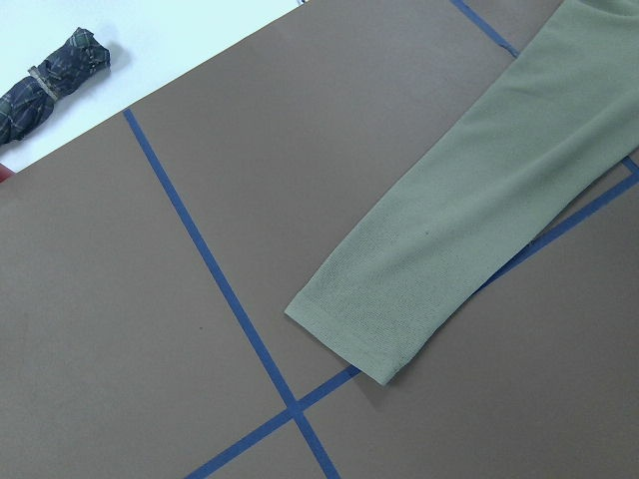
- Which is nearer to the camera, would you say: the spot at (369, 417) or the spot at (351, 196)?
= spot at (369, 417)
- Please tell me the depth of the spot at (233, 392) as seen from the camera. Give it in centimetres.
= 42.8
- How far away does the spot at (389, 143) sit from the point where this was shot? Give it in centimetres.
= 49.9
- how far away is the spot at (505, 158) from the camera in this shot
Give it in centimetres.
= 47.6
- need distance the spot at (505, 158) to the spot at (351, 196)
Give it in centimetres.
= 16.2
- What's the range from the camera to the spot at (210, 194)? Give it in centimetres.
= 50.5
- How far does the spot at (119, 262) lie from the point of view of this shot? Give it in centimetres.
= 48.9
